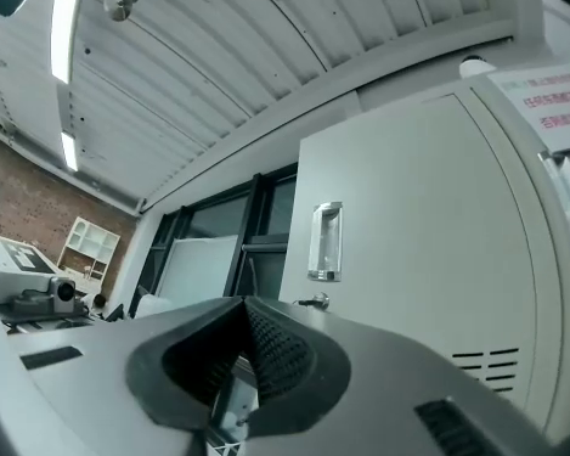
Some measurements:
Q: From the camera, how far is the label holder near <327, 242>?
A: 23.9 cm.
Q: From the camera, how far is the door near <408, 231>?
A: 18.7 cm.
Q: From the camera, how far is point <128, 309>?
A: 247.9 cm.
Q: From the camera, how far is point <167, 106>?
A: 126.5 cm.
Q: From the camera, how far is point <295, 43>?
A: 84.1 cm.
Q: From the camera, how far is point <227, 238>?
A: 175.3 cm.
